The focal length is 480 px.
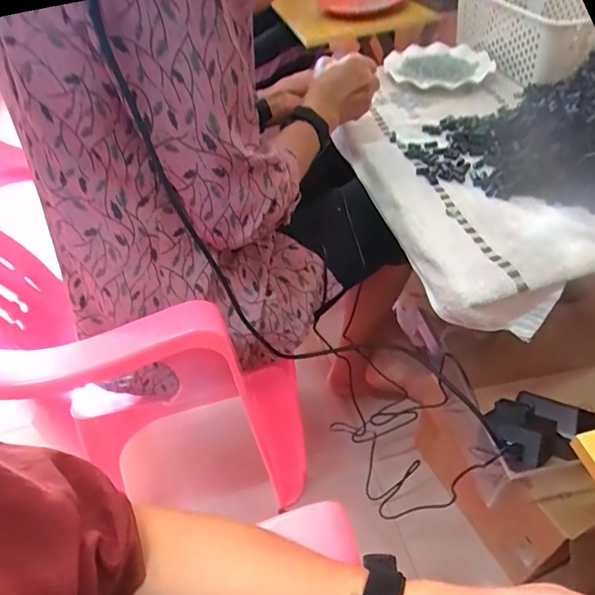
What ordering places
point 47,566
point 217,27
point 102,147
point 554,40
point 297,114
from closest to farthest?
point 47,566
point 217,27
point 102,147
point 297,114
point 554,40

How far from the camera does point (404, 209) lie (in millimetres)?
602

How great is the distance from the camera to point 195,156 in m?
0.449

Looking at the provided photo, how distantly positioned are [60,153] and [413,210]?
391 millimetres

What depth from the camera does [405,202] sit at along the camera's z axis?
607 mm

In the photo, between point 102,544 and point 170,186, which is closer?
point 102,544

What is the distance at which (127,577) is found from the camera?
283 millimetres

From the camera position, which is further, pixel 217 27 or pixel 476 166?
pixel 476 166

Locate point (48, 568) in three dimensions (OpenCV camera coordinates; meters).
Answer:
(-0.123, 0.133, 0.237)

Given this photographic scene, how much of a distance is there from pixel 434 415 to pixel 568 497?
252 millimetres

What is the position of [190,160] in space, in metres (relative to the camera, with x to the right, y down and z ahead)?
(-0.102, -0.129, 0.456)

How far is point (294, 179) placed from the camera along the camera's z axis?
54.9 centimetres

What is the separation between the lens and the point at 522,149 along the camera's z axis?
63.2cm

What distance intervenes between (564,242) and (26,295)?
740mm

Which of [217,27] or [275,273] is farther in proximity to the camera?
[275,273]

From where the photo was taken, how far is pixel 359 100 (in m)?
0.650

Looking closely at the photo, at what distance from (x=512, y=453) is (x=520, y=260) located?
23.1 centimetres

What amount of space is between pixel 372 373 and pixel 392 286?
0.693 feet

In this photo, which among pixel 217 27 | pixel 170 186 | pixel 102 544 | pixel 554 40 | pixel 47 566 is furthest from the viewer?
pixel 554 40

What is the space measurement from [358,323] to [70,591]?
0.568 m

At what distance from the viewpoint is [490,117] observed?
71.0 cm

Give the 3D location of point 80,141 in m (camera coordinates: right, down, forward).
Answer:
(-0.197, -0.141, 0.436)

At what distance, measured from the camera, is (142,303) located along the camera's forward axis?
20.87 inches
